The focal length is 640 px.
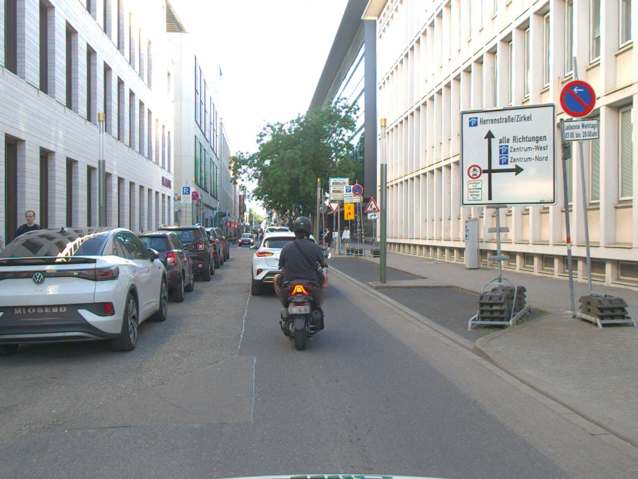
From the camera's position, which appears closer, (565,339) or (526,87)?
(565,339)

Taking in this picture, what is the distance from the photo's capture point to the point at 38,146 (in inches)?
685

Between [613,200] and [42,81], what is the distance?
15717mm

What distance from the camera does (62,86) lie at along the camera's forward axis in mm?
19502

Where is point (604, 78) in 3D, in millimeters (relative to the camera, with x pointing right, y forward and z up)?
(6405, 14559, 3452)

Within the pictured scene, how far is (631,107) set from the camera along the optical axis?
14.0m

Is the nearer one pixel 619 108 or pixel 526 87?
pixel 619 108

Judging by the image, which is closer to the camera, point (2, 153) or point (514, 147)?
point (514, 147)

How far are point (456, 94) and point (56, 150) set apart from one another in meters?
15.4

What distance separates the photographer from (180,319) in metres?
11.4

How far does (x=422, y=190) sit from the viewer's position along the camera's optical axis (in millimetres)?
31310

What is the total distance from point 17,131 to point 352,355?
1171 cm

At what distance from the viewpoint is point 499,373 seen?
7334 mm

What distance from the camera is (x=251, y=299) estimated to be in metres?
14.4

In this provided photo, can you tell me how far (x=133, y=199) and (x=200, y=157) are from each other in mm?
33312

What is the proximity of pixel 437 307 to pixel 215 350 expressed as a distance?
604 cm

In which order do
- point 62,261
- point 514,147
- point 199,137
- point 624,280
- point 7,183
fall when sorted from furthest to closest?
point 199,137 → point 7,183 → point 624,280 → point 514,147 → point 62,261

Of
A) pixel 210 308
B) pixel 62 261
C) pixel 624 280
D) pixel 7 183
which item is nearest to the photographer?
pixel 62 261

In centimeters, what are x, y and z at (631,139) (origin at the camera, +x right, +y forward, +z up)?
(679, 1413, 208)

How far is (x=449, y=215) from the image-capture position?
2741 centimetres

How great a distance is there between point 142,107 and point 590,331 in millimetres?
28338

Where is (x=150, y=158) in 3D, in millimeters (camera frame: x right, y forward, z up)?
(-9379, 35668, 4293)

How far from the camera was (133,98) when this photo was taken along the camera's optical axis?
101 feet
